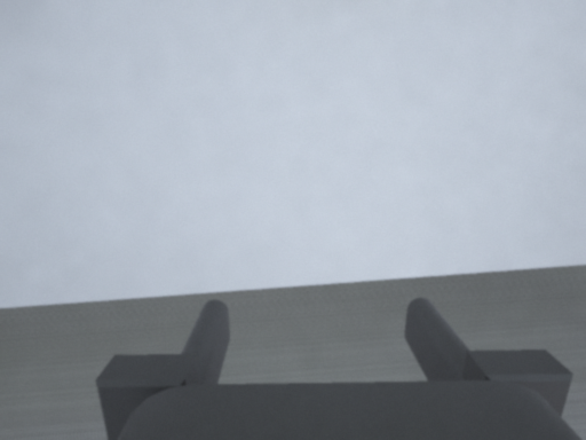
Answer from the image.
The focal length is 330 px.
Identify the one nearer the gripper fingertips: the spot at (424, 183) or the spot at (23, 248).
Answer: The hand is nearer to either the spot at (424, 183) or the spot at (23, 248), and that one is the spot at (424, 183).
Looking at the image, how far left or right of the fingertips is the spot at (454, 140)?
Answer: Taken left-right from the claw, the spot at (454, 140) is located 15.6 centimetres right.
Along the approach vector, what's the offset from the TCP to the spot at (454, 140)?
Answer: In the pointing direction, the distance still to close between the jaws and the spot at (454, 140) is 23.1 centimetres.
Give the up/down error between the gripper's forward axis and the spot at (454, 140), measured in the wrist camera view.
Answer: In the eye-in-hand camera, the up/down gap between the gripper's aim and the spot at (454, 140) is 5.4 centimetres up.
